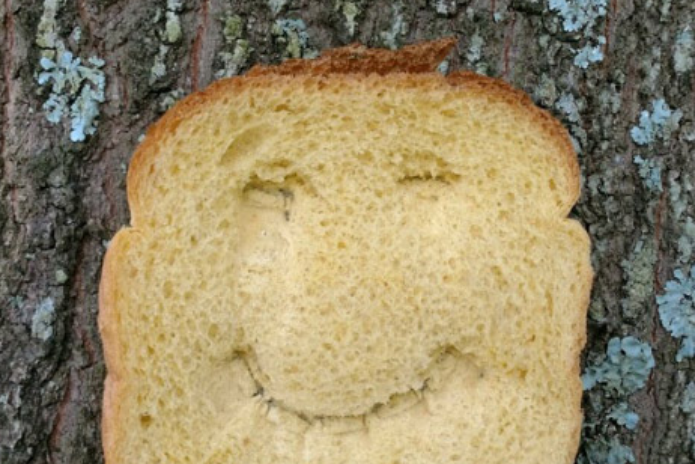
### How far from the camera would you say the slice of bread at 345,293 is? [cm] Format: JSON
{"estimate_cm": 32.8}

